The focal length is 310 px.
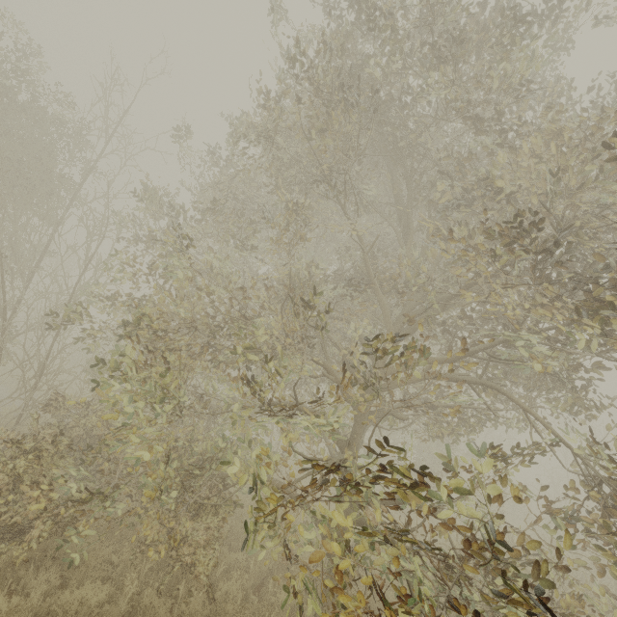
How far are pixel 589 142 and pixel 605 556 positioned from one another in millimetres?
6091

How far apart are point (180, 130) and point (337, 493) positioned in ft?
39.3

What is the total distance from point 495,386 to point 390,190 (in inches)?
275

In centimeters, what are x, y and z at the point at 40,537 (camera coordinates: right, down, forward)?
(-530, 452, 609)

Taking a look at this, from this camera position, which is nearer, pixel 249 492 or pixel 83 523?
pixel 249 492

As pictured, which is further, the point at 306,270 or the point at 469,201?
the point at 306,270

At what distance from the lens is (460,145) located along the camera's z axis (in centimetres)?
619

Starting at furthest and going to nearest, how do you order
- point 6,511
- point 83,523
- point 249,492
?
point 6,511
point 83,523
point 249,492

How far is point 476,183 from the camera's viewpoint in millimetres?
5957

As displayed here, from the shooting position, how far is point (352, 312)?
9320mm

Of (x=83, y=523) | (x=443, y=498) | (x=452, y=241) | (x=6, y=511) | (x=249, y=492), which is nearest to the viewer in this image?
(x=249, y=492)

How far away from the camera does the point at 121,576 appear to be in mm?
6277

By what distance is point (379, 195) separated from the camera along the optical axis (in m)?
9.14

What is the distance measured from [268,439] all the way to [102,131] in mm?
21760

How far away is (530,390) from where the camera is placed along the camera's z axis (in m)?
6.87

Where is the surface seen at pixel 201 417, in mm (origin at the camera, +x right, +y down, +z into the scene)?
(-3179, 3237, 9125)

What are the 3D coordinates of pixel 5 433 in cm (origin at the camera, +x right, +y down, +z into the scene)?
(-596, 245, 607)

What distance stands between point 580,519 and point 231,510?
646 centimetres

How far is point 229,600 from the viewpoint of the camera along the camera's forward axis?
6.25 metres

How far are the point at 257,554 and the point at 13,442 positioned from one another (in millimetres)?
6160

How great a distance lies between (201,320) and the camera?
281 inches

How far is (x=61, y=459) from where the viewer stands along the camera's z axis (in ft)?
21.9
